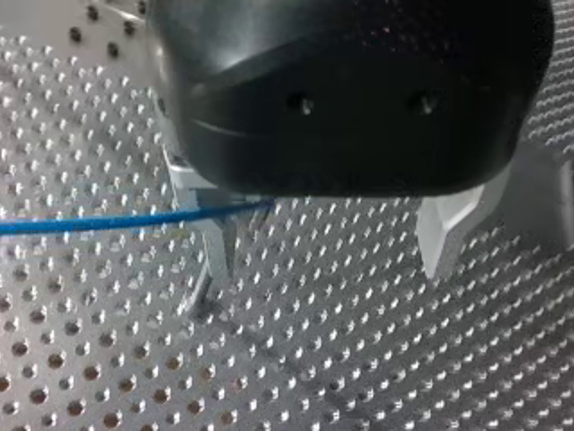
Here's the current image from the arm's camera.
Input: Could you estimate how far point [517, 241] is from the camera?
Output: Roughly 45.7 cm.
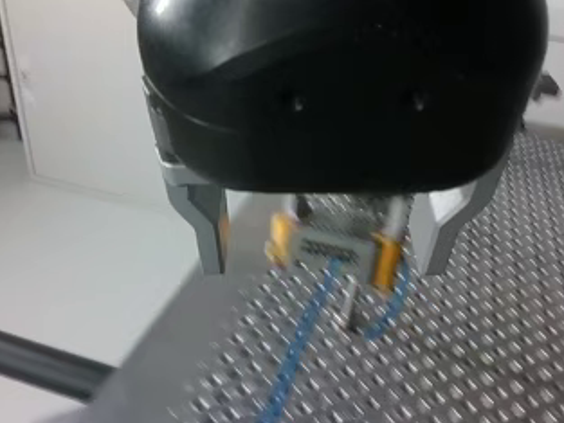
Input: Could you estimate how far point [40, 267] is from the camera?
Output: Roughly 147.4 cm.
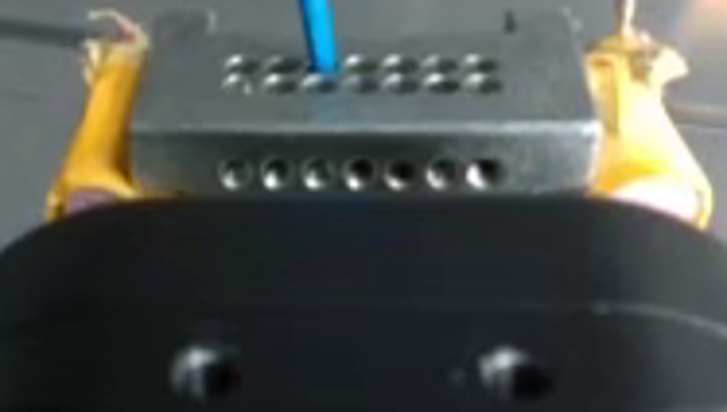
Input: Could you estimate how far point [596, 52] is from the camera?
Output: Roughly 14.1 cm.
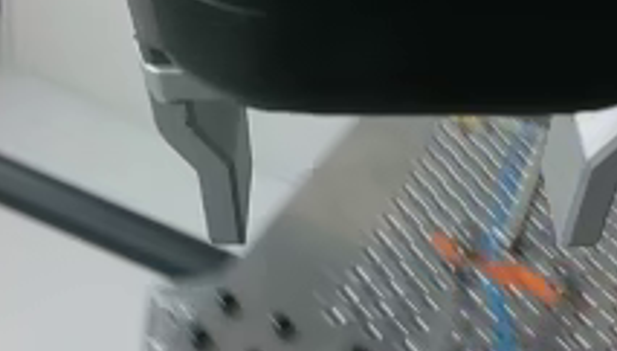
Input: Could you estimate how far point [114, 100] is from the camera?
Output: Roughly 191.4 cm.
